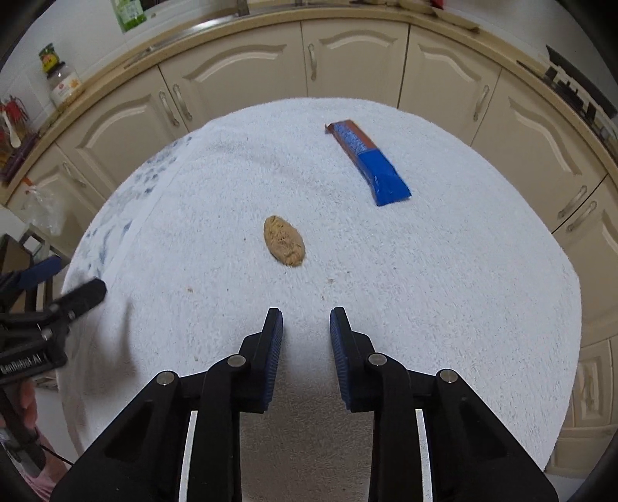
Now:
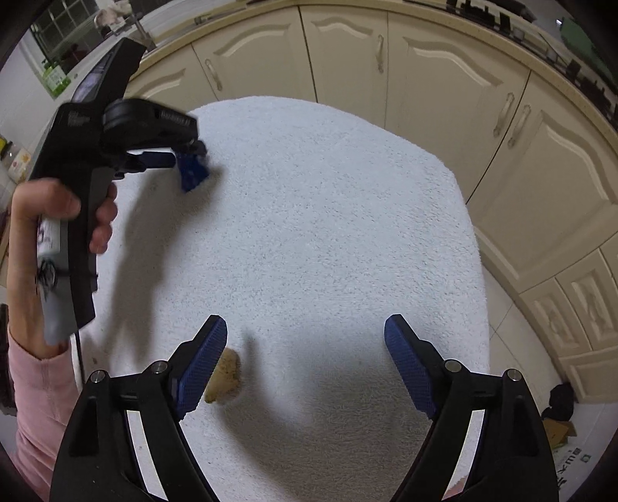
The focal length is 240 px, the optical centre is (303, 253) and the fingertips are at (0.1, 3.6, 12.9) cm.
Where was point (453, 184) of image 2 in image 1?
[578, 287]
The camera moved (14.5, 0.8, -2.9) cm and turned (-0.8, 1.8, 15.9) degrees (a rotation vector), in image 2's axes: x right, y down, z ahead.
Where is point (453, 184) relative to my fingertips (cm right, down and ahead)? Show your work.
In image 1: (578, 287)
Lens distortion: too large to triangulate
Depth by eye ≈ 14.0 cm
Right of the camera ≈ 10.6 cm
Down from the camera ≈ -4.9 cm
From the fingertips = (right, down, depth) - fingertips = (10.6, -4.9, 14.0) - (0.1, 3.6, 12.9) = (10.5, -8.5, 1.1) cm
Between the fingers? no
